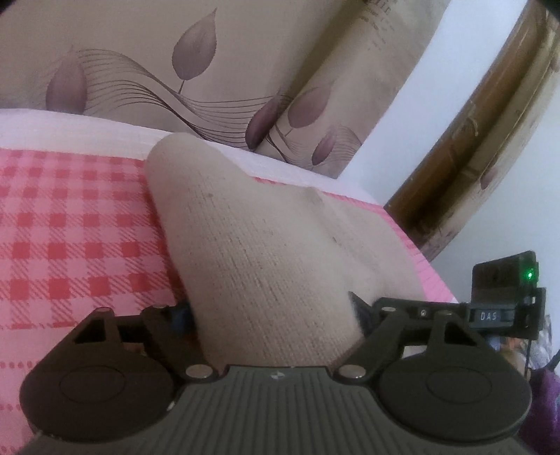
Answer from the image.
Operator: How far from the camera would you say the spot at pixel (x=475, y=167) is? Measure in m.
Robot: The depth is 0.93 m.
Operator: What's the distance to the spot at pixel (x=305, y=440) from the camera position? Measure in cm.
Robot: I'd say 4 cm.
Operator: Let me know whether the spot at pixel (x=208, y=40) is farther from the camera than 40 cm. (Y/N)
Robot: N.
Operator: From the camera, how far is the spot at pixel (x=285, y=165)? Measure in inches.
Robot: That's 16 in.
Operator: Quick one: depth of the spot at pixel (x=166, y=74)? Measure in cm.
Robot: 24 cm or so.
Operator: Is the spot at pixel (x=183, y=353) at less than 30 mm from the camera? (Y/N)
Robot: N.
